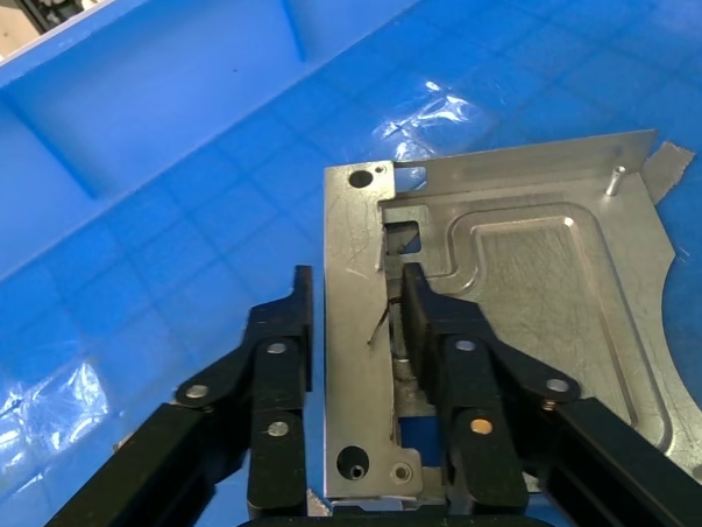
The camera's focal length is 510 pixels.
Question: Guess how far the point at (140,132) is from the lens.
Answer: 286 mm.

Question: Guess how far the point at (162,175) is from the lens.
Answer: 308 mm.

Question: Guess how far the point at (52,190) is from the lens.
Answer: 273 mm.

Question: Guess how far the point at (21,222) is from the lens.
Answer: 274 mm.

